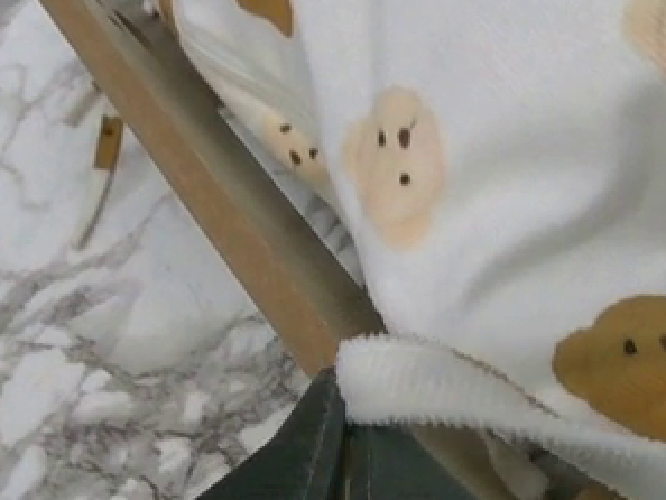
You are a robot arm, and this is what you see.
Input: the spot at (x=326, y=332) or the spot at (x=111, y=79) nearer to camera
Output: The spot at (x=326, y=332).
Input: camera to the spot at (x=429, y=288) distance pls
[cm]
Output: 20.3 centimeters.
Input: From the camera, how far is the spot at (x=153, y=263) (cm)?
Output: 45.3 centimeters.
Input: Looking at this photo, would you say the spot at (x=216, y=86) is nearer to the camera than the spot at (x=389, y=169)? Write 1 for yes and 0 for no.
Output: 0
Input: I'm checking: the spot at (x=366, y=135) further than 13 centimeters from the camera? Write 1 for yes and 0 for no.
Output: 1
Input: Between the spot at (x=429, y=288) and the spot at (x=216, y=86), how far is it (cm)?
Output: 12.9 centimeters.
